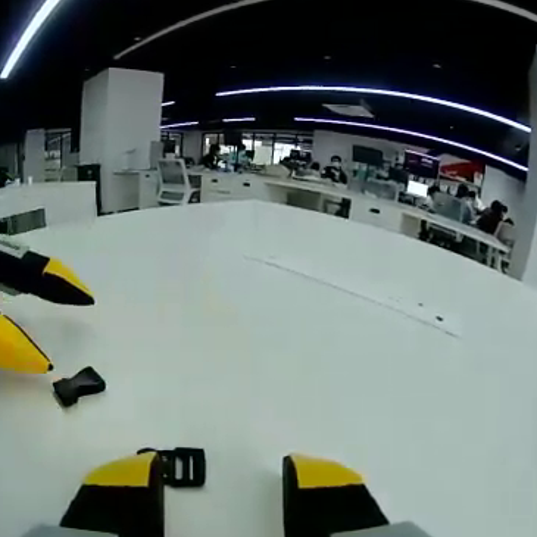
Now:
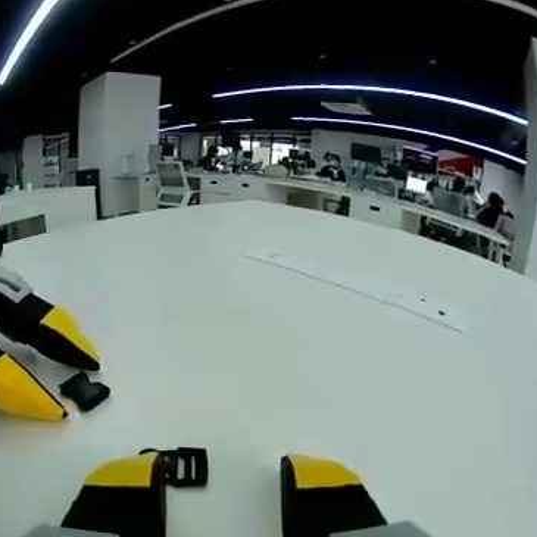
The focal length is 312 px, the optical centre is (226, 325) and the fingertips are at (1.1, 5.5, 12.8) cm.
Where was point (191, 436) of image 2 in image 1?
[188, 436]
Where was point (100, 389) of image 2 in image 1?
[95, 381]
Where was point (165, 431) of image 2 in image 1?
[161, 429]
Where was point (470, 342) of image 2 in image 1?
[467, 347]
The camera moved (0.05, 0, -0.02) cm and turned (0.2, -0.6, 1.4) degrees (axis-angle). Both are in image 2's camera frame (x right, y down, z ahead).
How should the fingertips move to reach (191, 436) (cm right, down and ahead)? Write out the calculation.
Same point in image 1: (188, 436)
Lens distortion: small
With the camera's turn undone = (188, 436) rotated by (-0.2, 0.6, -1.4) degrees = (194, 438)
Disparity in x = 194 - 191 = 3 px, too small to triangulate
Depth by eye ~ 15.0 cm
Right of the camera ~ -1.8 cm
Down from the camera ~ 5.6 cm
From the fingertips = (right, down, depth) - fingertips = (-1.8, 5.6, 15.0) - (1.1, 5.5, 12.8) = (-2.9, 0.1, 2.2) cm
Would closing now pinch that exact spot? no
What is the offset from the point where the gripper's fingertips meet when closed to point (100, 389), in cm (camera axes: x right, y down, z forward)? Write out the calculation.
Same point in image 1: (95, 381)
Lens distortion: too large to triangulate
Depth by eye ~ 16.9 cm
Right of the camera ~ -7.3 cm
Down from the camera ~ 3.7 cm
From the fingertips = (right, down, depth) - fingertips = (-7.3, 3.7, 16.9) - (1.1, 5.5, 12.8) = (-8.4, -1.8, 4.1) cm
Would closing now pinch that exact spot? no
